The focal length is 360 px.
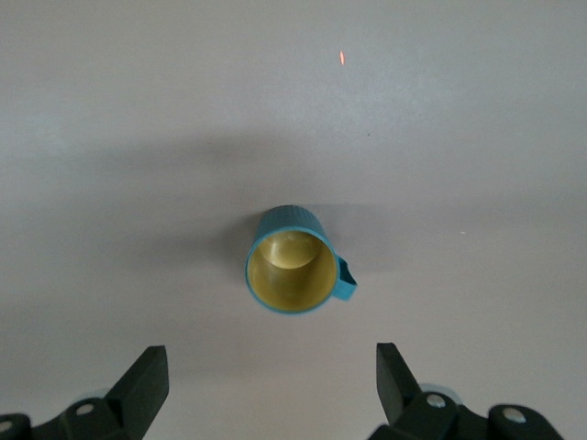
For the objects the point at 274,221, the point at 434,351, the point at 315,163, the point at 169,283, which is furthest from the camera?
the point at 434,351

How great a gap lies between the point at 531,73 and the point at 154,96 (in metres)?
0.383

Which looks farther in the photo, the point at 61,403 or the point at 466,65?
the point at 61,403

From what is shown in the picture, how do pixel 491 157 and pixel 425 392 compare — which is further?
pixel 491 157

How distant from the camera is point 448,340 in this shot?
43.5cm

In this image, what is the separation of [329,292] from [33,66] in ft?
1.188

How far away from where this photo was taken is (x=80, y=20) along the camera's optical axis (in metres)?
0.338

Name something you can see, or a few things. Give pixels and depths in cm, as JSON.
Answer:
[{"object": "cup", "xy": [292, 272], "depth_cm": 40.1}]

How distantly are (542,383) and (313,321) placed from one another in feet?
1.027

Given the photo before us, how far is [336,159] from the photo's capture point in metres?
0.376

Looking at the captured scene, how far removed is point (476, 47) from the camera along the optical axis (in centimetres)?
35.0

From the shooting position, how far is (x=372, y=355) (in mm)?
438

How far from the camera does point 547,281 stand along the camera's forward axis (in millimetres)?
418

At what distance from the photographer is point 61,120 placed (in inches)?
14.18

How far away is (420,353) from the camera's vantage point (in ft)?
1.441

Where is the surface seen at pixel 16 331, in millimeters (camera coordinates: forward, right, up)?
(420, -333, -131)

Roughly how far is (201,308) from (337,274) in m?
0.188

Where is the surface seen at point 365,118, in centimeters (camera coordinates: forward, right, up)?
(36.6, 7.2, 10.6)
